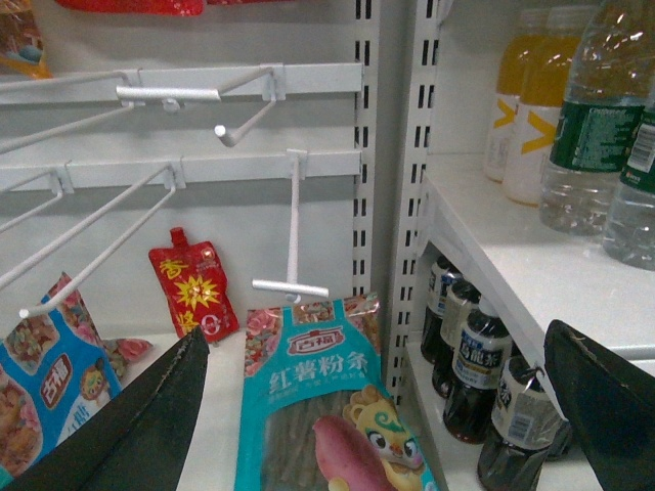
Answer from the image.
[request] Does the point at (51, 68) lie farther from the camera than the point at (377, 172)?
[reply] no
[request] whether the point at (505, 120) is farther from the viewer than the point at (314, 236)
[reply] no
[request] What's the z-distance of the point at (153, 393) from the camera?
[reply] 7.5 cm
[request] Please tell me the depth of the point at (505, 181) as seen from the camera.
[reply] 45.3 cm
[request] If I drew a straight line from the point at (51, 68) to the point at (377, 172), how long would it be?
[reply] 38.4 cm
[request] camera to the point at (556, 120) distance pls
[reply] 38.0 cm
